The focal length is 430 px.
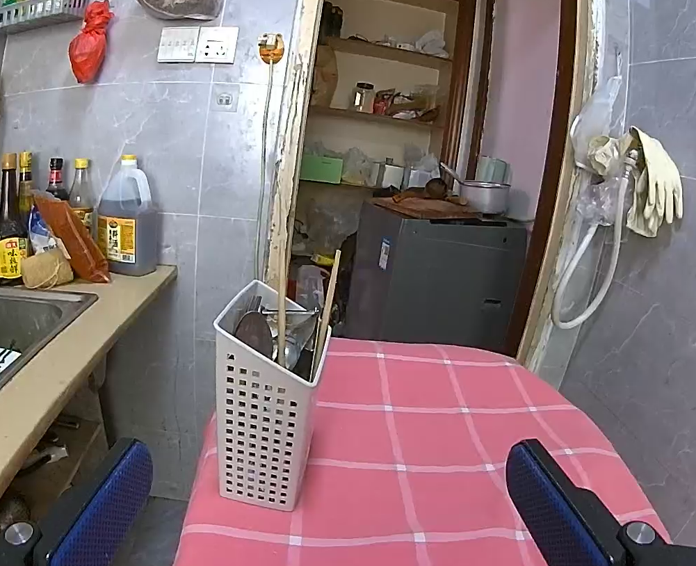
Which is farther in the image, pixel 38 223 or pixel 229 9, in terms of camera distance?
pixel 229 9

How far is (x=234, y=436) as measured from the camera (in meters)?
0.313

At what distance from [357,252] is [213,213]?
94.5 centimetres

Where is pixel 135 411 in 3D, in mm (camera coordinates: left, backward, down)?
(575, -1018, 341)

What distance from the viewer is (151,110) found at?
32.26 inches

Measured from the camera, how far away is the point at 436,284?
1.413 metres

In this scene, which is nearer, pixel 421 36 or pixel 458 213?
pixel 458 213

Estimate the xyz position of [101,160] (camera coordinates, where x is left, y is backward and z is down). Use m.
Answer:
(0.556, -0.833, -0.292)

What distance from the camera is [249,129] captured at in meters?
0.866

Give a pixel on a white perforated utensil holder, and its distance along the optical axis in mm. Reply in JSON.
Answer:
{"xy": [266, 405], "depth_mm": 302}

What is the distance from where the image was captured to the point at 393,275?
4.537ft

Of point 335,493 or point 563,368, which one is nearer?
point 335,493

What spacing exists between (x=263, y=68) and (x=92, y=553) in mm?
933

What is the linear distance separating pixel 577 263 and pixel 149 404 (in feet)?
3.735

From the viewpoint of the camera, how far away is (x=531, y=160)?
1.473 meters

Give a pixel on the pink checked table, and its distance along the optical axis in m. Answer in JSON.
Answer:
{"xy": [406, 530], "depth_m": 0.323}

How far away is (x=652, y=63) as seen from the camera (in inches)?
30.69

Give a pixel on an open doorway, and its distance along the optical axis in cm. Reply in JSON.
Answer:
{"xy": [434, 148], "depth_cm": 223.8}

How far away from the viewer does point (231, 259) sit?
94.4 cm

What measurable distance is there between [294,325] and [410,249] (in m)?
1.011
